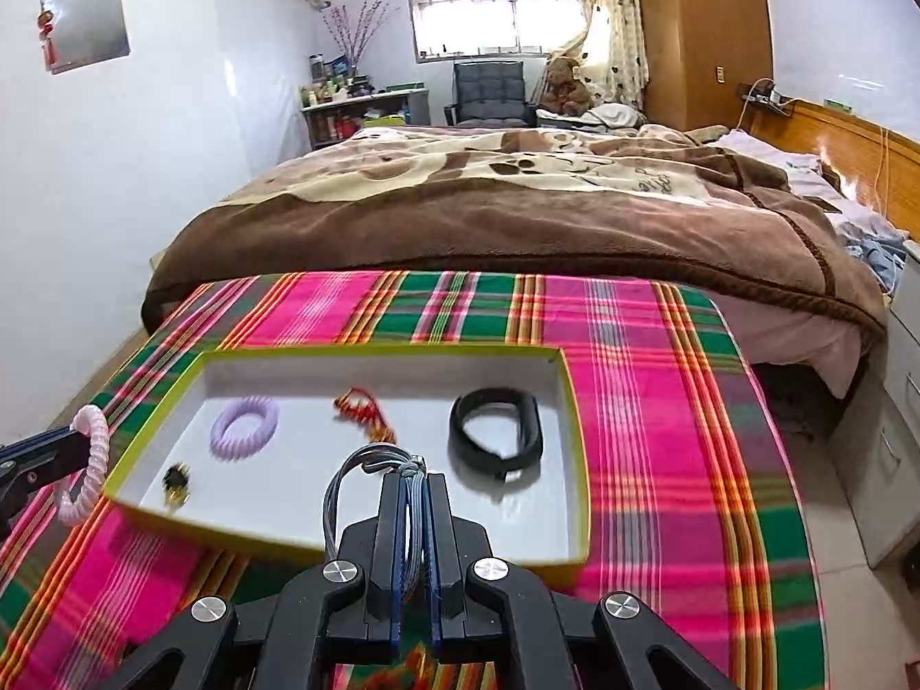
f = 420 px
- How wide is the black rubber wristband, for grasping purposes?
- approx. 2.0 in
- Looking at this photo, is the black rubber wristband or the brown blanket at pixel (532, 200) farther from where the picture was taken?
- the brown blanket
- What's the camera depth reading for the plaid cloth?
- approx. 7.4 in
